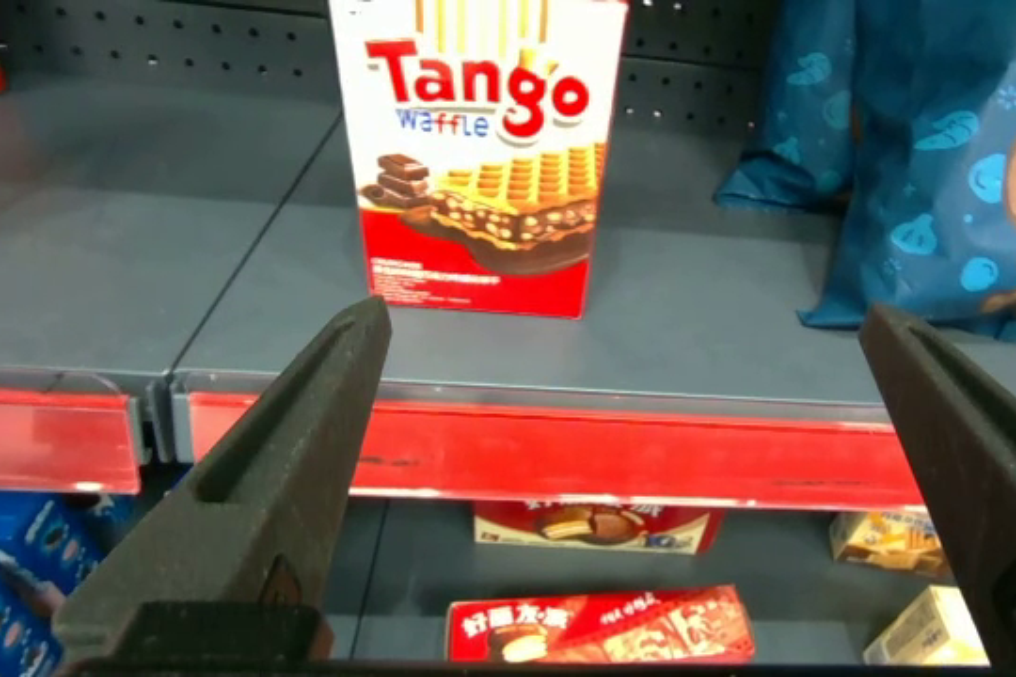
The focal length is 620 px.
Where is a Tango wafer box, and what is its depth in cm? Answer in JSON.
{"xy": [478, 76], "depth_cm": 24.1}
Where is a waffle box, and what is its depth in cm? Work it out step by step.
Position in the image: (537, 523)
Opposite edges: (474, 518), (716, 532)
Span in the image = √((716 - 474)² + (532 - 518)²) = 242 px
Physical span ≈ 27.3 cm
Distance = focal length × physical span / span in the image = 620 × 27.3 / 242 = 69.9 cm
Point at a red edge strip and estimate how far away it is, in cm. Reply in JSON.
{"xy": [482, 452], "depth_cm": 27.5}
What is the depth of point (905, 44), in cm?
31.1
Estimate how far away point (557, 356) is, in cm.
29.2
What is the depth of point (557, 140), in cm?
25.8
